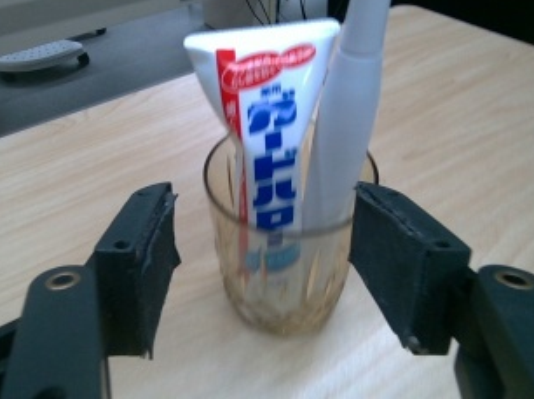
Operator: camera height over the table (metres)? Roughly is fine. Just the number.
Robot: 0.22
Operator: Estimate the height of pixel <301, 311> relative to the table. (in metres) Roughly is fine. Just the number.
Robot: 0.02
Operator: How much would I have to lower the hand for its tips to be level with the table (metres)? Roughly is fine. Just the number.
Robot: 0.13
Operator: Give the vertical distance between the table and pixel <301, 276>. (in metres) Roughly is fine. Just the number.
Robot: 0.06
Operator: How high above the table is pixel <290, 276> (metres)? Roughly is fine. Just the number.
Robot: 0.06
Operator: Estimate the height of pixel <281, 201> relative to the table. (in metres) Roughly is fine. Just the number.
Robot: 0.10
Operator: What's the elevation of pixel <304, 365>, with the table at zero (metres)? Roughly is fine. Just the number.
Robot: 0.00
